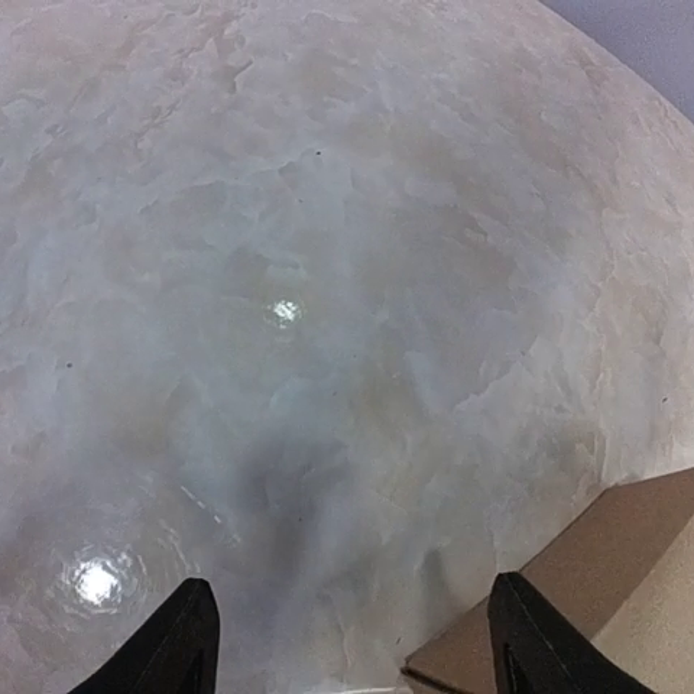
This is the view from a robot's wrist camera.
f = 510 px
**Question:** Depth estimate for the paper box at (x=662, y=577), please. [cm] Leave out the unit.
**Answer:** 10.5

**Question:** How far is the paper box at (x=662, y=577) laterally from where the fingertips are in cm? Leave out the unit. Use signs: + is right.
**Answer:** 8.1

